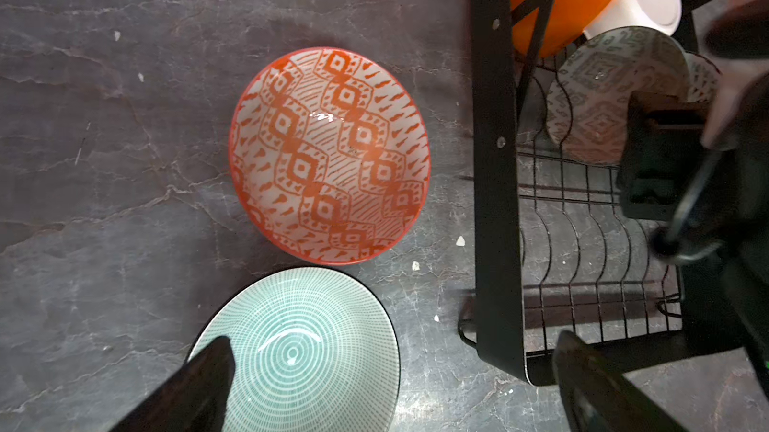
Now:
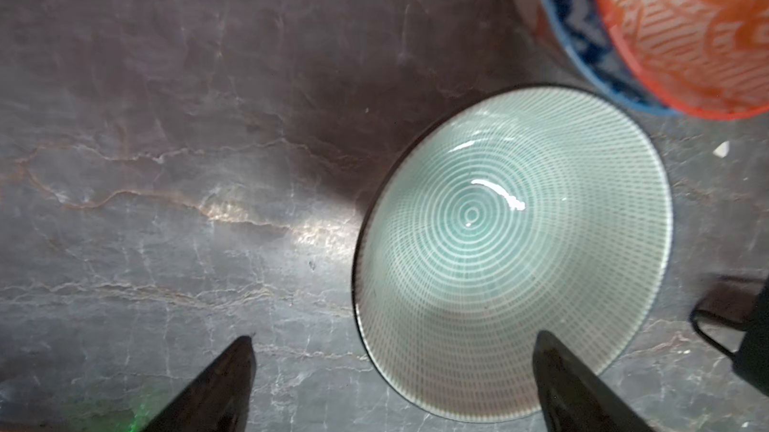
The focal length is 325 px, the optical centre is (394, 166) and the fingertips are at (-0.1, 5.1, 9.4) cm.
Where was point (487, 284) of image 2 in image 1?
[317, 402]
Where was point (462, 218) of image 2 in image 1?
[285, 358]
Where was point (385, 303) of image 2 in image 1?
out of view
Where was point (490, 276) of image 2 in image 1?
[318, 394]
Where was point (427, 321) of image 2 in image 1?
out of view
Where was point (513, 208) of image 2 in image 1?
[321, 336]
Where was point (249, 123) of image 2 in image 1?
[103, 349]
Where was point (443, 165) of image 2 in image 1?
[258, 326]
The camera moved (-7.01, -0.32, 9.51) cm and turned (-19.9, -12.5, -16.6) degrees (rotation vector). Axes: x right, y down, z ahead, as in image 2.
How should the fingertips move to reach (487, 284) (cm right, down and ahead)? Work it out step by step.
In image 1: (317, 402)
Lens distortion: small
Corrected for the turn = (317, 402) rotated by (19.9, 12.5, 16.6) degrees = (357, 240)
Shift in x = 357 − 487 = -130 px
Pixels from centre = 357 − 394 = -37 px
Depth = (focal length × move right − pixels from centre × move ahead) ÷ shift = (325 × (-7.01) − (-37) × 9.51) ÷ (-130) = (-2278.25 − (-351.87)) ÷ (-130) = -1926.38 ÷ (-130) = 14.8 cm
Right of the camera ≈ 4.3 cm
Down from the camera ≈ 5.0 cm
Offset = (right, down, depth) − fingertips = (4.3, 5.0, 14.8) − (-0.1, 5.1, 9.4) = (4.4, -0.1, 5.4) cm
If I closed now, would that point be between the fingertips? no
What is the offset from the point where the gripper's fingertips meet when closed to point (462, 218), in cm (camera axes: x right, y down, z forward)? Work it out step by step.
In image 1: (285, 358)
Lens distortion: small
Corrected for the turn = (285, 358) rotated by (19.9, 12.5, 16.6) degrees = (340, 200)
Shift in x = 340 − 462 = -122 px
Pixels from centre = 340 − 394 = -54 px
Depth = (focal length × move right − pixels from centre × move ahead) ÷ shift = (325 × (-7.01) − (-54) × 9.51) ÷ (-122) = (-2278.25 − (-513.54)) ÷ (-122) = -1764.71 ÷ (-122) = 14.5 cm
Right of the camera ≈ 3.0 cm
Down from the camera ≈ 2.1 cm
Offset = (right, down, depth) − fingertips = (3.0, 2.1, 14.5) − (-0.1, 5.1, 9.4) = (3.1, -3.0, 5.1) cm
If I closed now, would that point be between the fingertips? no
